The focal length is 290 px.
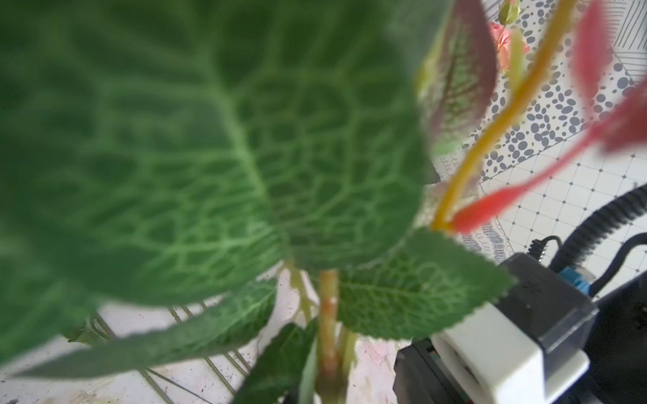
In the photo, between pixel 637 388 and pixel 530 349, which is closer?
pixel 530 349

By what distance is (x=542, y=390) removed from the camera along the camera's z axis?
8.8cm

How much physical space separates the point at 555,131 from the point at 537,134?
36 millimetres

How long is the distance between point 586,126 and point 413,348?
705mm

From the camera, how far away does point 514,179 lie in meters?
0.674

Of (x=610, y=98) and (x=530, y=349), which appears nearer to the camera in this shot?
(x=530, y=349)

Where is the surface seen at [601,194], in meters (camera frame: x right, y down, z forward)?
(0.603, -0.014, 0.574)

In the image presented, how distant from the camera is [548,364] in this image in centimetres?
8.4

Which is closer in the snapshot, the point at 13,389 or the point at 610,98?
the point at 13,389

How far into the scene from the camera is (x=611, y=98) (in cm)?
55.2

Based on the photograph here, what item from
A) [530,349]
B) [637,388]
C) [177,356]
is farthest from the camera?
[637,388]

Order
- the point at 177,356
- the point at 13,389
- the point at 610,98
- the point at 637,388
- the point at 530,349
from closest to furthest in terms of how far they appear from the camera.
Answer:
1. the point at 177,356
2. the point at 530,349
3. the point at 637,388
4. the point at 13,389
5. the point at 610,98

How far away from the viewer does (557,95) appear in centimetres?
61.5

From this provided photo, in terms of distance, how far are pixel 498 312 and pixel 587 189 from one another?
28.55 inches

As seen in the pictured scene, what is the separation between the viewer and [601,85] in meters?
0.560

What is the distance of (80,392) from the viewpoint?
0.930ft

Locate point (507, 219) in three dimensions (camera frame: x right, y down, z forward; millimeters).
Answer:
(461, 42, 690)

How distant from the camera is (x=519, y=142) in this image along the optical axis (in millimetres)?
665

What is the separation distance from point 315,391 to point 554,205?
761mm

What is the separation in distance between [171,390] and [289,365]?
1.061 ft

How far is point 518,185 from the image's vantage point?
0.665 metres

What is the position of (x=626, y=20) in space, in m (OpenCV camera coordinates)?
(0.605, -0.340, 0.532)

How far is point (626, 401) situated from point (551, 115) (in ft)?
2.223
